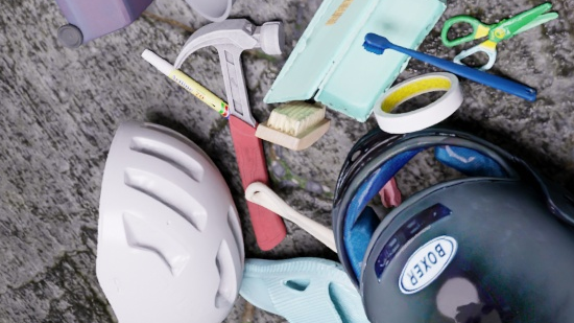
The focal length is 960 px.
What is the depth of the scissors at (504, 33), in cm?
97.2
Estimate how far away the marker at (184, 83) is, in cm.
114.2
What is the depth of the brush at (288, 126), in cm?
105.5
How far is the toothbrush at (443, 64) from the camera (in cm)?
97.5
